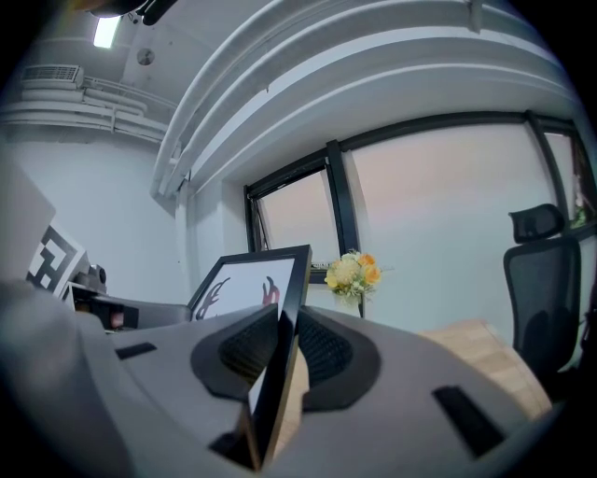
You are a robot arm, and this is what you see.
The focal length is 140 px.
Now find how far the spot at (333, 145) is from the spot at (340, 275). Measure in centimeters. 89.4 centimeters
What is the distance between the camera and the spot at (340, 275)? Measure in centimeters. 32.0 centimeters
The spot at (316, 244) — depth? Measure in centimeters. 111.4 centimeters
Where along the depth axis is the spot at (298, 269), counting from the camera? Measure in centimeters. 13.5 centimeters
Which of the spot at (235, 277) and the spot at (333, 145) is at the front, depth-wise? the spot at (235, 277)
Depth to the spot at (256, 187), please. Measure in centimeters. 127.4 centimeters
